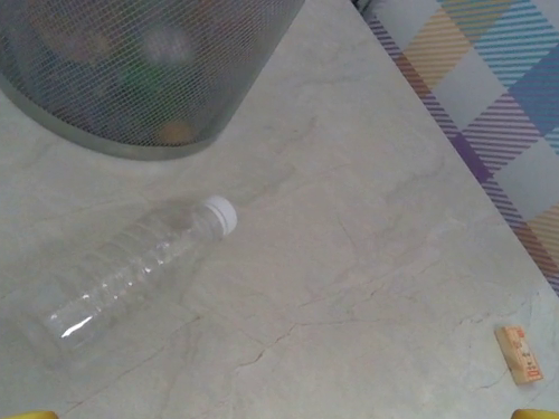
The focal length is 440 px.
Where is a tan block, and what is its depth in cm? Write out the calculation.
Location: (519, 353)
Endpoints: (506, 325), (530, 382)
Span in the image = √((530 - 506)² + (382 - 325)²) = 62 px
True span ≈ 6.1 cm
Distance from the camera = focal length · true span / span in the image = 440 · 6.1 / 62 = 43.3 cm
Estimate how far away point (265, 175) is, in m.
0.421
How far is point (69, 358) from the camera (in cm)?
26.6
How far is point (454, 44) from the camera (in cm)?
67.5
